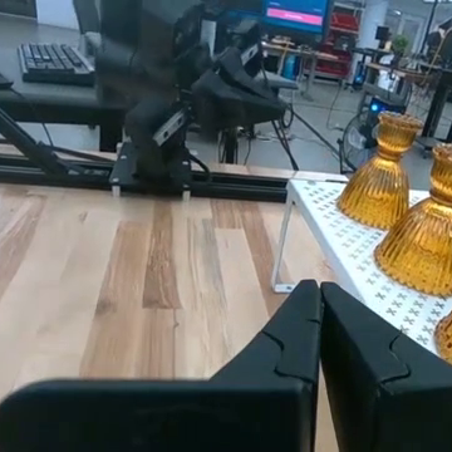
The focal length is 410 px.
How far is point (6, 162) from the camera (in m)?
0.624
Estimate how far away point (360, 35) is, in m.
4.155
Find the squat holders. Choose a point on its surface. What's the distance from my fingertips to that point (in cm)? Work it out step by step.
Where the fingertips would meet: pixel (320, 296), depth ≈ 10.9 cm
Squat holders: pixel (430, 232), depth ≈ 27.4 cm
Forward = object depth - fingertip depth = 27.4 - 10.9 = 16.5 cm
Right of the fingertips ≈ 9.0 cm
Down from the fingertips ≈ -1.5 cm
Total distance = √(forward² + right² + down²) = √(16.5² + 9.0² + (-1.5)²) = 18.9 cm
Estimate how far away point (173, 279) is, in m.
0.467
